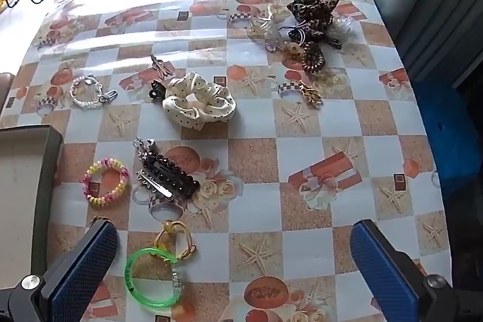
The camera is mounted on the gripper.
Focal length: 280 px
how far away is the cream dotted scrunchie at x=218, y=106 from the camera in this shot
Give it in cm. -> About 38.6 cm.
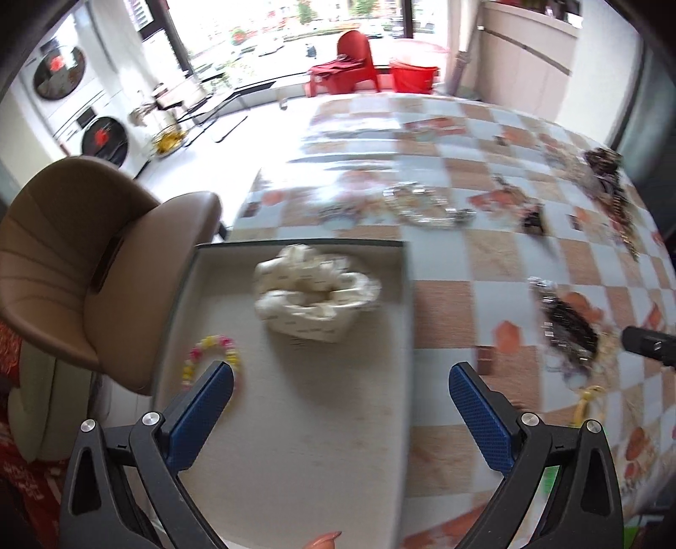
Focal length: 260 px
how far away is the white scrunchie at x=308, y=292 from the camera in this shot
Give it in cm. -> About 20.3 cm.
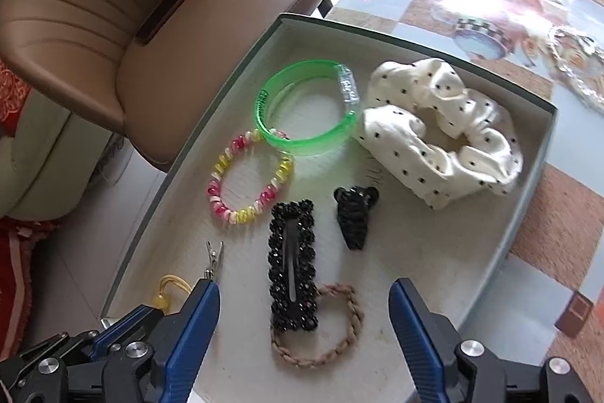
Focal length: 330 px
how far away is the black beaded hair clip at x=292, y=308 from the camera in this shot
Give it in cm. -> About 18.6 cm.
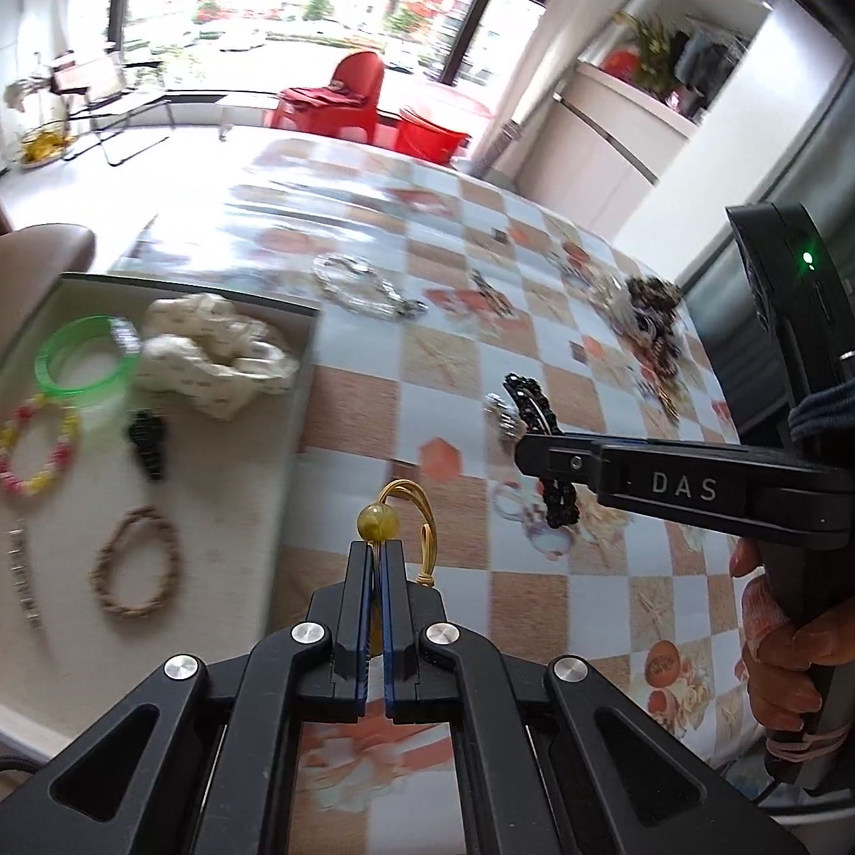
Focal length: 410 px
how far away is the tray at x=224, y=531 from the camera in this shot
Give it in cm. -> About 20.7 cm.
